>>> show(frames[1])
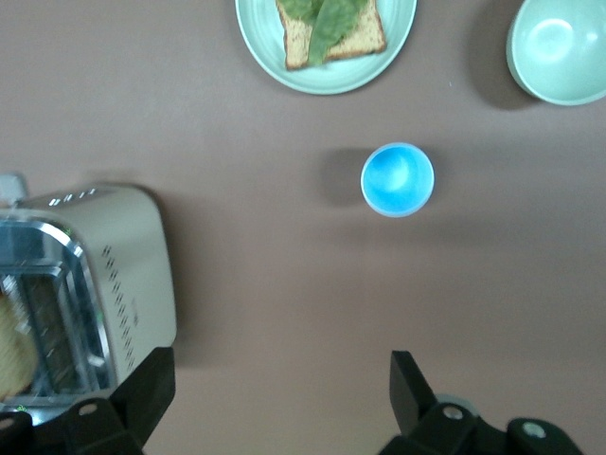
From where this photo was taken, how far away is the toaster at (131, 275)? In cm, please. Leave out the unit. 40.3
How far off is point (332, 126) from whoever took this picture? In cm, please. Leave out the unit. 46.0
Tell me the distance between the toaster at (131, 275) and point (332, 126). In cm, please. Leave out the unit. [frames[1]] 29.5
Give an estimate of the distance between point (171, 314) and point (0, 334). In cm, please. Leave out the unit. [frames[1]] 19.0
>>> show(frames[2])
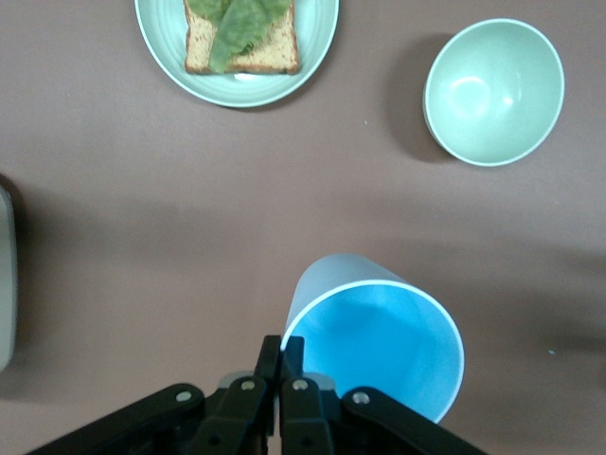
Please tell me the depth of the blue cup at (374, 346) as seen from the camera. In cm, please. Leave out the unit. 21.3
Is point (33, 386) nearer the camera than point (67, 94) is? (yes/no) No
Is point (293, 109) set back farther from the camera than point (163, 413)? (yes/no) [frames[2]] Yes
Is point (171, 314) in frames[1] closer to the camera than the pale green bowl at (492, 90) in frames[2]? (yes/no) No
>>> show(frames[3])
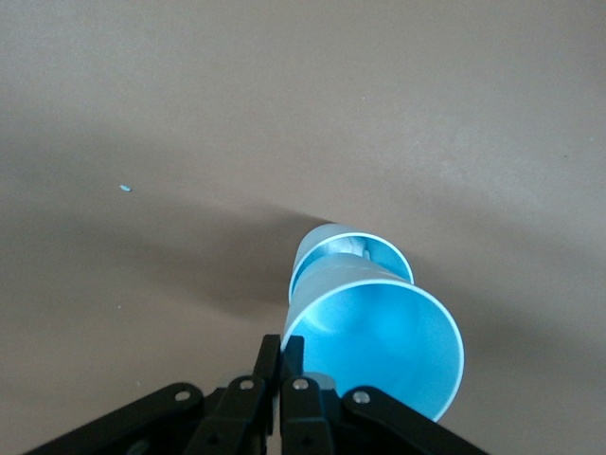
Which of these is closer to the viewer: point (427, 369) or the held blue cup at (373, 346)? point (427, 369)
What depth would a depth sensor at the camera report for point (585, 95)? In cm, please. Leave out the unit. 29.1
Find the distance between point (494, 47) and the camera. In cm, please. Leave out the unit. 27.7
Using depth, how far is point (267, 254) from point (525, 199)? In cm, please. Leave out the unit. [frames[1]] 34.8
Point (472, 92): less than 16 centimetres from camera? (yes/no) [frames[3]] No
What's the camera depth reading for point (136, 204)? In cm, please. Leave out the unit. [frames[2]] 41.8
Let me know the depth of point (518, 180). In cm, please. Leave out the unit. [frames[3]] 30.0
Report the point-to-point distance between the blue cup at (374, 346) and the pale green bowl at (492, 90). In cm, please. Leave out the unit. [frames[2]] 32.6
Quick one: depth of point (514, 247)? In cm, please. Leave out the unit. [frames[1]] 49.0
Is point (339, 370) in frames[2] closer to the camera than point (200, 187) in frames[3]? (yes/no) Yes
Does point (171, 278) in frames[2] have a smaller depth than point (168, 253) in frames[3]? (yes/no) No
